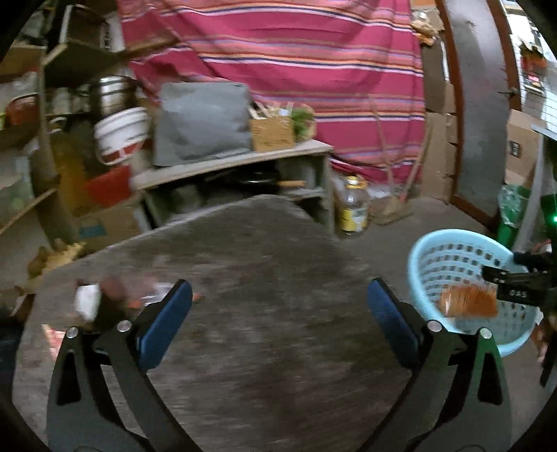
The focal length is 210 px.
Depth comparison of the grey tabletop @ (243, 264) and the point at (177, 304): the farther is the grey tabletop @ (243, 264).
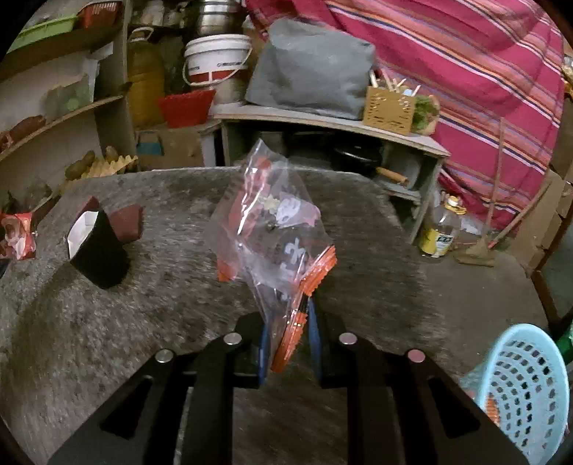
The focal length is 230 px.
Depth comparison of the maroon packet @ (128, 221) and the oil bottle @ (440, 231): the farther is the oil bottle.
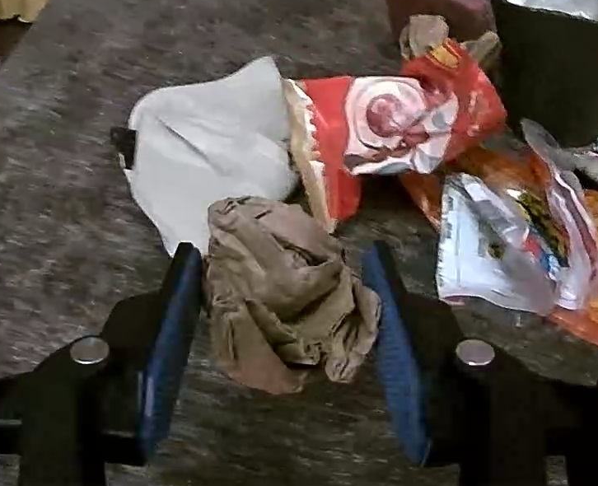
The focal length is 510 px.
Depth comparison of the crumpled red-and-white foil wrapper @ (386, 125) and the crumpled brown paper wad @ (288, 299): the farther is the crumpled red-and-white foil wrapper.
